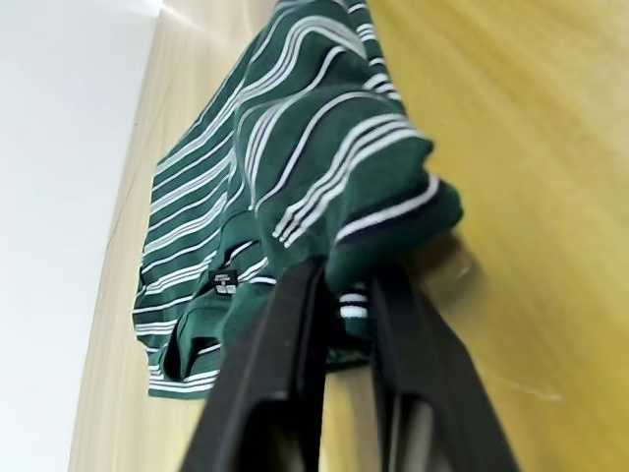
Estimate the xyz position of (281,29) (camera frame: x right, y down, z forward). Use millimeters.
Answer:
(-20, -105, 142)

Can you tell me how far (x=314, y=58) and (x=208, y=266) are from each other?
128 millimetres

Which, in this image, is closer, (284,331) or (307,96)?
(284,331)

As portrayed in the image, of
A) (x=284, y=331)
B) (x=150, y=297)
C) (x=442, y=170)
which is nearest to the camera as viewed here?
(x=284, y=331)

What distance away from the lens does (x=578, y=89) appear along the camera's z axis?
77 millimetres

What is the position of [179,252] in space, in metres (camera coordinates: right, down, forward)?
(-0.118, 0.001, 0.245)

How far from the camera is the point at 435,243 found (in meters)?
0.090

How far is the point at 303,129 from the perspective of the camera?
10.2 cm

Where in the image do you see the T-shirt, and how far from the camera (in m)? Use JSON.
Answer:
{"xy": [304, 177], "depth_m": 0.100}

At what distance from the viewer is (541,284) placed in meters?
0.076

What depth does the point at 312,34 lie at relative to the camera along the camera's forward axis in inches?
5.06

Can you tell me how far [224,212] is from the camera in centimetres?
19.1

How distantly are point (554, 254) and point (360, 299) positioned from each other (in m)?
0.050

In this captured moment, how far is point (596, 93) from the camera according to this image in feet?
0.243

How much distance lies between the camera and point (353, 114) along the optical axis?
9.4cm

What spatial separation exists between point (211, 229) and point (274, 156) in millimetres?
121

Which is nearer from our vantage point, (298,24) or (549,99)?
(549,99)

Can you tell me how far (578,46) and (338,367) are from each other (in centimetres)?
12.2
